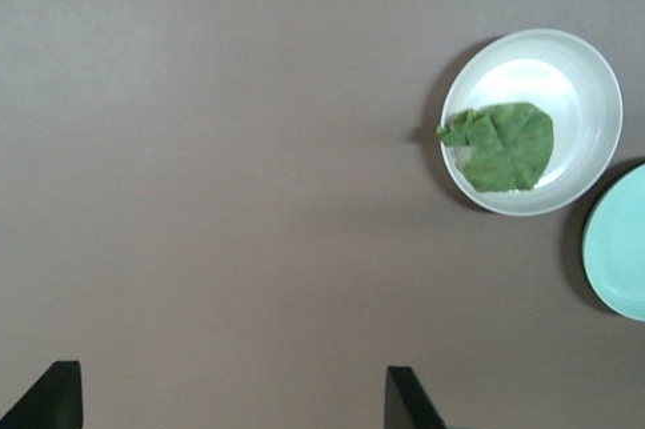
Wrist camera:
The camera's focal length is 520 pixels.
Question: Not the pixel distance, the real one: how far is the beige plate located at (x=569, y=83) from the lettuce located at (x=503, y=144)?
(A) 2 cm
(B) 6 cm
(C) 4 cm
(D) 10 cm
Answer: D

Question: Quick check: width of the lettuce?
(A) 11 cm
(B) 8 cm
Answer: A

